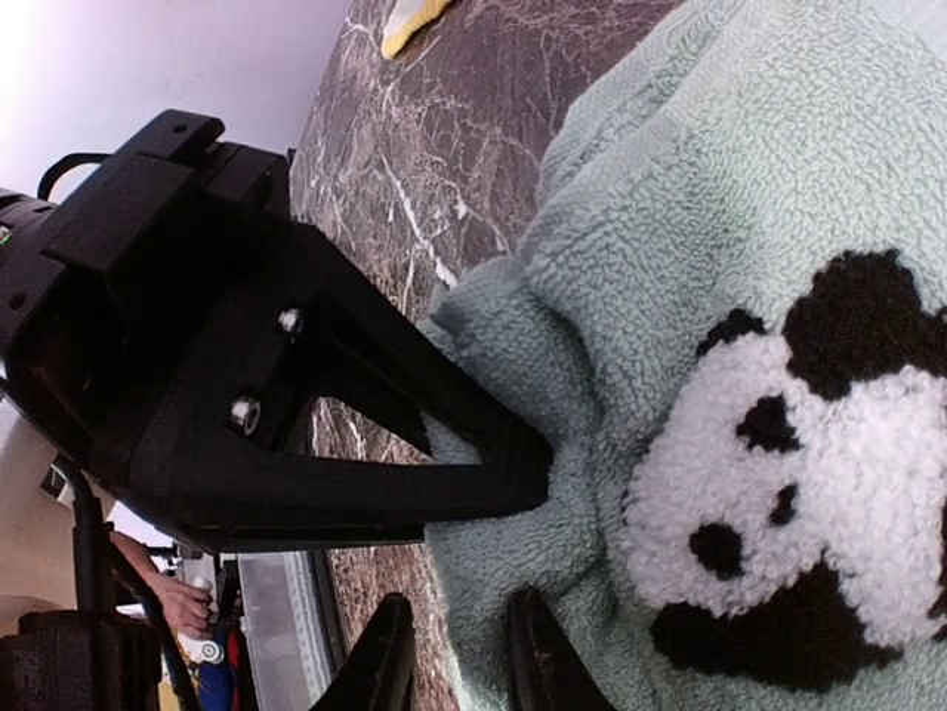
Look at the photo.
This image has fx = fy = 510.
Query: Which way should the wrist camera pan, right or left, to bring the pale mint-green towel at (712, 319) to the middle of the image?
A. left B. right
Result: B.
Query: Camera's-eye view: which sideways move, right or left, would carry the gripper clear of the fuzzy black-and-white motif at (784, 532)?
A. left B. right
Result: A.
